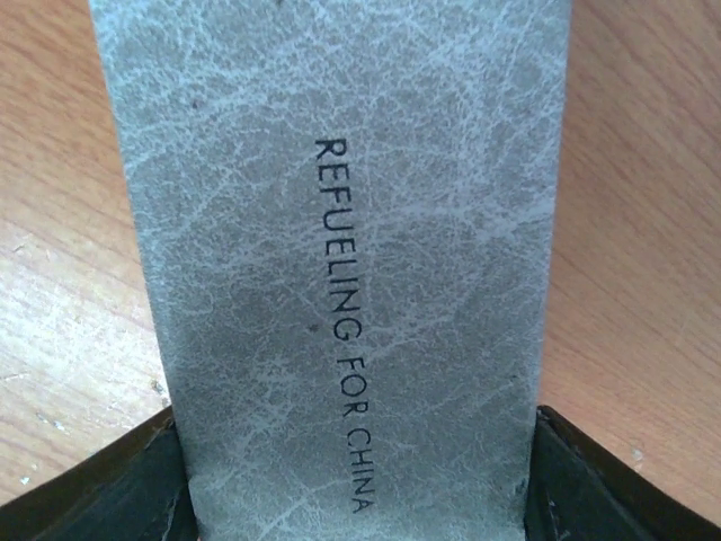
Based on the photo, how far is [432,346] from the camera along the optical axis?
0.072 metres

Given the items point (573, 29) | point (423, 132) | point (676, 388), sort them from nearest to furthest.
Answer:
point (423, 132) < point (573, 29) < point (676, 388)

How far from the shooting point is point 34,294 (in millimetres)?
101

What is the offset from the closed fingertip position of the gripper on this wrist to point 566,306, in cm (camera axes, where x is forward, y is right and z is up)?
(1.8, 5.2, 2.3)

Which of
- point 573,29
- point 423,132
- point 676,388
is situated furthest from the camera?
point 676,388

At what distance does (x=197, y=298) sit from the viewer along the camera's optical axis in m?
0.067

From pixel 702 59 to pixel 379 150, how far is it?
8.7cm

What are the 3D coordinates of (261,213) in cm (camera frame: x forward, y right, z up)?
(6.3, -1.4, 0.8)

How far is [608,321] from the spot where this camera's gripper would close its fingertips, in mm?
70

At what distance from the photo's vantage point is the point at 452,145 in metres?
0.062

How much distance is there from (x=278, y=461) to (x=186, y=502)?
19 millimetres

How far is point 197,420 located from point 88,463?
1.6 centimetres

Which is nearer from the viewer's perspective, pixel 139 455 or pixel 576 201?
pixel 139 455

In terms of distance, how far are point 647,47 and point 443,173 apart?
0.227 feet

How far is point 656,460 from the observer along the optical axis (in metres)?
0.132

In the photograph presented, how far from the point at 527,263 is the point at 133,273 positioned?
85 mm

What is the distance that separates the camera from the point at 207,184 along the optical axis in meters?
0.062

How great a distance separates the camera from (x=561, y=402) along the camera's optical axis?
0.122m

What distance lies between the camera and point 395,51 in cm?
5.8

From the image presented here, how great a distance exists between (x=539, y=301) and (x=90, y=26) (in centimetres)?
9.9

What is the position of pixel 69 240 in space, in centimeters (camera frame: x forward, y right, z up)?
(9.8, -6.5, 0.6)

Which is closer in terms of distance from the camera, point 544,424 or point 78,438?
point 544,424

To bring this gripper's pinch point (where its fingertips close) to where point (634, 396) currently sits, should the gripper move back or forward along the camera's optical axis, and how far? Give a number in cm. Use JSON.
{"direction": "forward", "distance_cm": 2.9}

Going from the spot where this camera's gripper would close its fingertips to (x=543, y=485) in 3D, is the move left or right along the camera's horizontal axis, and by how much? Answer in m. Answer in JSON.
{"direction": "right", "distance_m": 0.024}

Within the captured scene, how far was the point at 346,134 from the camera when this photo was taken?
0.061 metres

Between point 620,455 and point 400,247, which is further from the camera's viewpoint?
point 620,455

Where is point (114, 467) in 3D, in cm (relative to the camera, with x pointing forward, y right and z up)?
(6.2, -3.5, -2.8)
